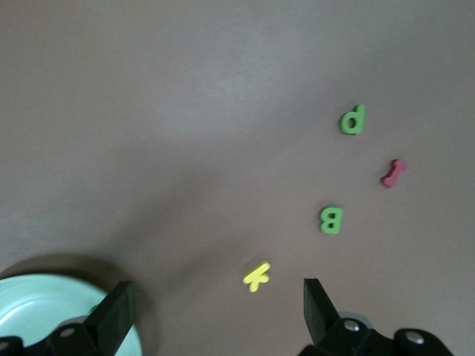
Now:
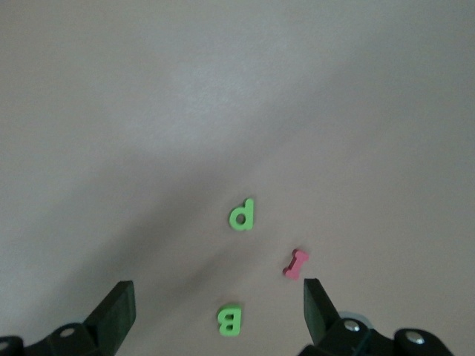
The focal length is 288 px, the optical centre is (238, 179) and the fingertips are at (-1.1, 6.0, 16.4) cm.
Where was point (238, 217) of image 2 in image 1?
[349, 120]
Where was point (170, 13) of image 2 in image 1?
out of view
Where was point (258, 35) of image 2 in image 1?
out of view
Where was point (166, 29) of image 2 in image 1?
out of view
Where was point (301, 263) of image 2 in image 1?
[399, 173]
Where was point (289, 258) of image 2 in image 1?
[387, 168]
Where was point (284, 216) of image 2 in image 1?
[388, 126]
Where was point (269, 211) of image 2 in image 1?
[376, 119]
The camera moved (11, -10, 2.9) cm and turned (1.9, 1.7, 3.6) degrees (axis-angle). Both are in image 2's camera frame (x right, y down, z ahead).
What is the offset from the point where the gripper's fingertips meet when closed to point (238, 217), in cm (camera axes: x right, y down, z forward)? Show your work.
Match in image 1: (349, 120)
Lens distortion: small
With the camera's turn undone = (349, 120) rotated by (-1.9, -1.7, -3.6) degrees = (335, 124)
Disparity in x = 335 - 238 = 97 px
Pixels from centre = 335 - 238 = 97 px
Depth = (focal length * move right - pixels from centre * move ahead) / disparity = (288 * 11 - 97 * 2.9) / 97 = (3168 - 281.3) / 97 = 2886.7 / 97 = 29.8 cm
Right of the camera = (x - centre x) * depth / focal length = (238 - 238) * 29.8 / 288 = 0.0 cm
Down from the camera = (y - centre y) * depth / focal length = (217 - 179) * 29.8 / 288 = 3.9 cm
Offset = (right, down, depth) - fingertips = (0.0, 3.9, 29.8) - (-1.1, 6.0, 16.4) = (1.1, -2.1, 13.4) cm
Between the fingers? no
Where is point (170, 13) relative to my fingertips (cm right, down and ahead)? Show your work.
Match in image 1: out of view, so can't triangulate
Depth by eye ~ 26.5 cm
Right of the camera ~ -6.4 cm
Down from the camera ~ -15.4 cm
Offset = (right, down, depth) - fingertips = (-6.4, -15.4, 26.5) - (-1.1, 6.0, 16.4) = (-5.3, -21.4, 10.1) cm
Between the fingers? no
